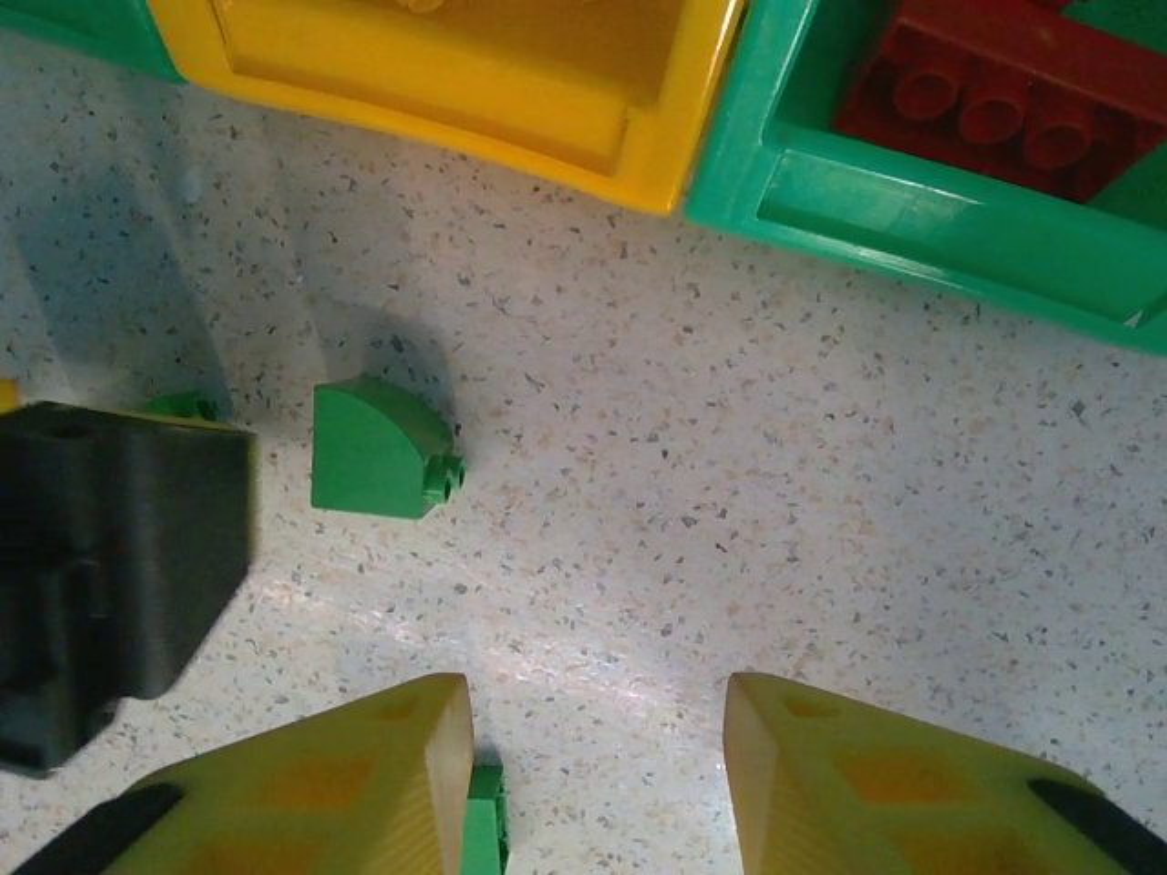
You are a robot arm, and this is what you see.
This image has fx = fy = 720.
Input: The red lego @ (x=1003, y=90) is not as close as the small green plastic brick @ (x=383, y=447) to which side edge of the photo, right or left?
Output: left
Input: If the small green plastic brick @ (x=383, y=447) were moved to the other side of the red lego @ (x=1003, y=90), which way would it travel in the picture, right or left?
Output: right
